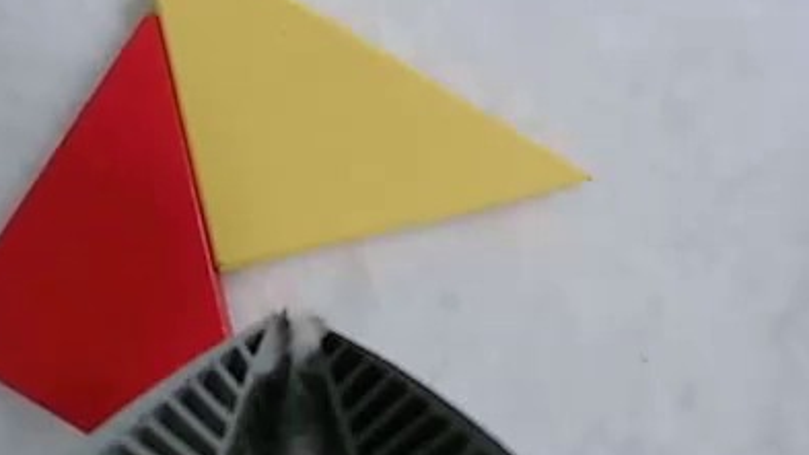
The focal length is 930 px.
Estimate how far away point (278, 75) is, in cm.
15.7
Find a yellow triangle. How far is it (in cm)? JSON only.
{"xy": [334, 128], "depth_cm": 15.7}
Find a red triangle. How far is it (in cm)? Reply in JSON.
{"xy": [95, 266], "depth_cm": 15.9}
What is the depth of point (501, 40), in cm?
16.1
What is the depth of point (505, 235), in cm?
15.9
